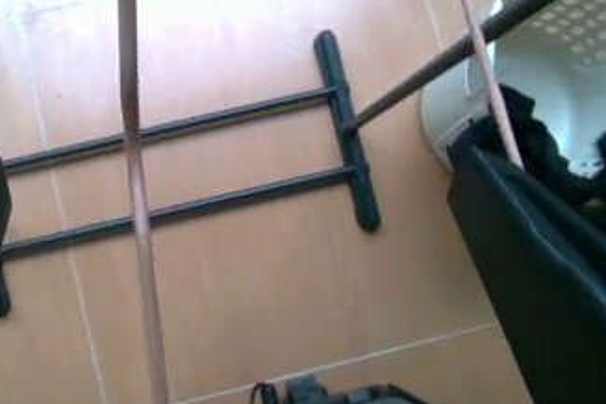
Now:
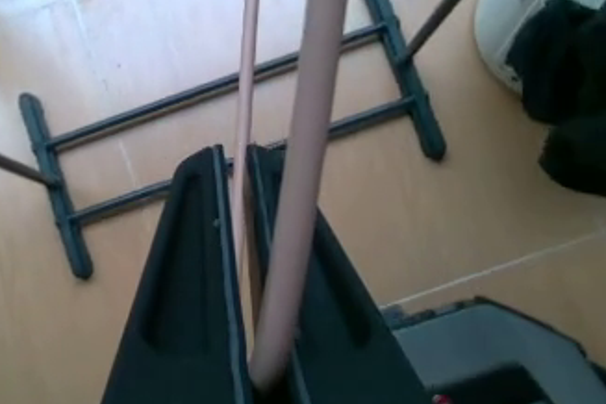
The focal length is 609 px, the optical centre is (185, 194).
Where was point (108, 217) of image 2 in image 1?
[31, 255]
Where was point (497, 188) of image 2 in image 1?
[424, 264]
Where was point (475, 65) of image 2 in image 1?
[419, 142]
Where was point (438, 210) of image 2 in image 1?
[365, 280]
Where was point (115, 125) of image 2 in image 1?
[49, 158]
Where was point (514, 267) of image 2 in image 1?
[431, 344]
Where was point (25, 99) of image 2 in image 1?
out of view
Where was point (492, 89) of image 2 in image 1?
[432, 168]
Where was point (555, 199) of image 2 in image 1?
[477, 281]
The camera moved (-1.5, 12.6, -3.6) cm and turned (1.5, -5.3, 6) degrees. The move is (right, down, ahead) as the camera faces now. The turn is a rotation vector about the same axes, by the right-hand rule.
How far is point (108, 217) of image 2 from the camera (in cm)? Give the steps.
Match in image 1: (31, 255)
Lens distortion: small
With the camera's turn undone = (31, 255) rotated by (-1.5, 5.3, -6) degrees = (97, 282)
Shift in y = 282 - 217 = 65 px
Pixels from centre = 282 - 194 = 88 px
Depth = (focal length × move down - pixels from centre × move ahead) / shift = (609 × 12.6 - 88 × (-3.6)) / 65 = (7673.4 - (-316.8)) / 65 = 7990.2 / 65 = 122.9 cm
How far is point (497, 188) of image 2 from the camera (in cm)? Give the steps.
Match in image 1: (424, 264)
Lens distortion: small
With the camera's turn undone = (424, 264) rotated by (-1.5, 5.3, -6) degrees = (500, 254)
Shift in y = 254 - 188 = 66 px
Pixels from centre = 254 - 194 = 60 px
Depth = (focal length × move down - pixels from centre × move ahead) / shift = (609 × 12.6 - 60 × (-3.6)) / 66 = (7673.4 - (-216)) / 66 = 7889.4 / 66 = 119.5 cm
